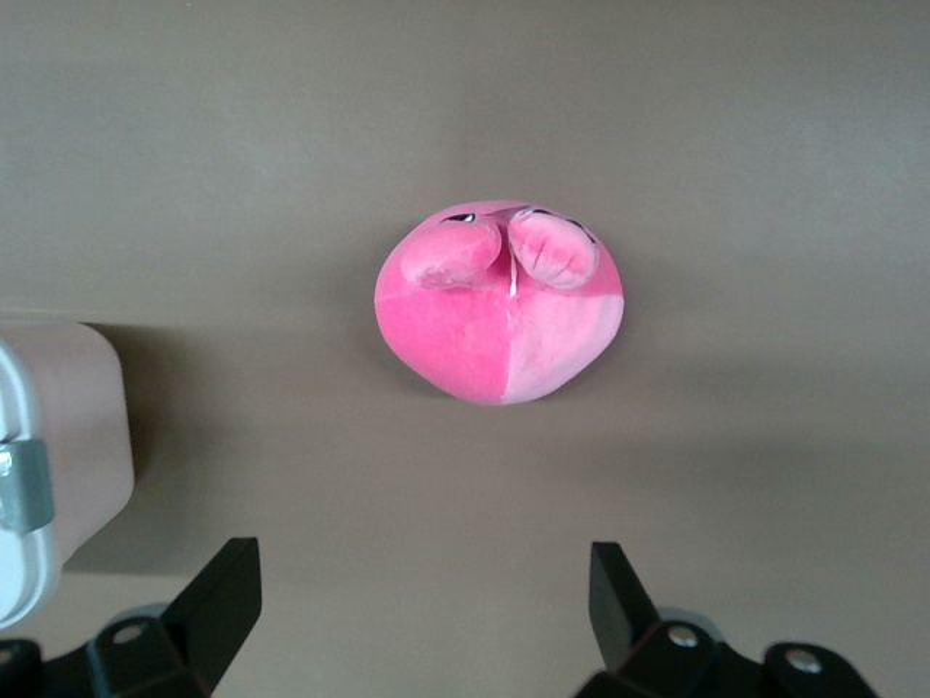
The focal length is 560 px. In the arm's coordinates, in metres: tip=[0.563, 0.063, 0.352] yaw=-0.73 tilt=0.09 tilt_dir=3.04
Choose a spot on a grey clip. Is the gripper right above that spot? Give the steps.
Grey clip: at (26, 508)
Going straight down, the gripper lands at: (473, 382)
Error right in the image ≈ -0.310 m
Error up in the image ≈ -0.083 m
Image right, in the arm's axes = (cos(yaw), sin(yaw)) = (cos(-0.73), sin(-0.73)) = (0.745, -0.667)
Image up, in the arm's axes = (-sin(yaw), cos(yaw)) = (0.667, 0.745)
Move = error right · image right + error up · image up = -0.310 · (0.745, -0.667) + (-0.083) · (0.667, 0.745) = (-0.286, 0.145) m
Target = tip + move = (0.563, 0.063) + (-0.286, 0.145) = (0.277, 0.208) m
Length of the move = √((-0.286)² + 0.145²) = 0.321 m
Lined up (within 0.02 m)? 0.321 ≥ 0.02, so no
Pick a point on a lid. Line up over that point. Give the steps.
Lid: at (31, 567)
Going straight down, the gripper lands at: (473, 382)
Error right in the image ≈ -0.319 m
Error up in the image ≈ -0.131 m
Image right, in the arm's axes = (cos(yaw), sin(yaw)) = (cos(-0.73), sin(-0.73)) = (0.745, -0.667)
Image up, in the arm's axes = (-sin(yaw), cos(yaw)) = (0.667, 0.745)
Move = error right · image right + error up · image up = -0.319 · (0.745, -0.667) + (-0.131) · (0.667, 0.745) = (-0.325, 0.115) m
Target = tip + move = (0.563, 0.063) + (-0.325, 0.115) = (0.238, 0.178) m
Length of the move = √((-0.325)² + 0.115²) = 0.345 m
Lined up to begin with (within 0.02 m)? 0.345 ≥ 0.02, so no
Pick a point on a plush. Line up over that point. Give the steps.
Plush: at (499, 297)
Going straight down, the gripper lands at: (473, 382)
Error right in the image ≈ 0.019 m
Error up in the image ≈ 0.060 m
Image right, in the arm's axes = (cos(yaw), sin(yaw)) = (cos(-0.73), sin(-0.73)) = (0.745, -0.667)
Image up, in the arm's axes = (-sin(yaw), cos(yaw)) = (0.667, 0.745)
Move = error right · image right + error up · image up = 0.019 · (0.745, -0.667) + 0.060 · (0.667, 0.745) = (0.054, 0.032) m
Target = tip + move = (0.563, 0.063) + (0.054, 0.032) = (0.617, 0.095) m
Length of the move = √(0.054² + 0.032²) = 0.063 m
Lined up to begin with (within 0.02 m)? 0.063 ≥ 0.02, so no
